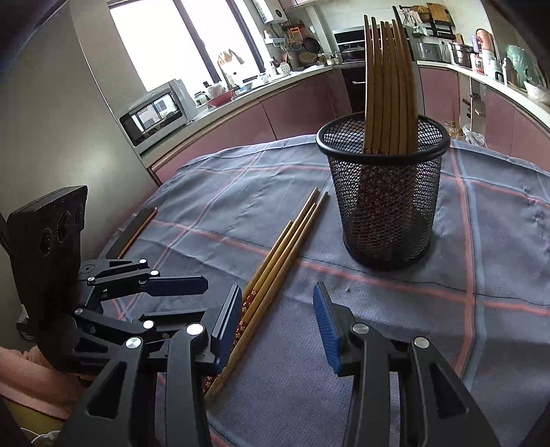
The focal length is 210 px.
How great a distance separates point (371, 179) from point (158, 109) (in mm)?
1007

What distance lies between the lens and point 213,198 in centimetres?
31.8

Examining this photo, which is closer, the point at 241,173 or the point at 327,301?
the point at 327,301

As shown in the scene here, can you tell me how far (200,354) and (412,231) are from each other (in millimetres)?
137

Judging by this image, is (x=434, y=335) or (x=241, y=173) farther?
(x=241, y=173)

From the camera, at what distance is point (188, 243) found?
260mm

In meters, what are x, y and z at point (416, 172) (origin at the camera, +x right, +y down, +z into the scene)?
(0.072, -0.033, 0.087)

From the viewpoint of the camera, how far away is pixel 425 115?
1466 millimetres

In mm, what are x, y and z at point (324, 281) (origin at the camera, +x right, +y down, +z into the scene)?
(38, 34, 160)

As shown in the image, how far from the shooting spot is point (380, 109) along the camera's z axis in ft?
0.394

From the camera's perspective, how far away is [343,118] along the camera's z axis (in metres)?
0.138

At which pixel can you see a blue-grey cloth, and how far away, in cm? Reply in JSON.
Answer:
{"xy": [401, 312], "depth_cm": 11.7}

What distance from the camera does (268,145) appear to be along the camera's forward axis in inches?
15.34

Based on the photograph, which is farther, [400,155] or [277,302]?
[277,302]

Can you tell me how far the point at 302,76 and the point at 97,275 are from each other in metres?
1.723

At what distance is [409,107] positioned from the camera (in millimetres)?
105

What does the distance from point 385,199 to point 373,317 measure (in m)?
0.077

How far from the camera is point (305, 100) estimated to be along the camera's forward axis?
4.470 feet
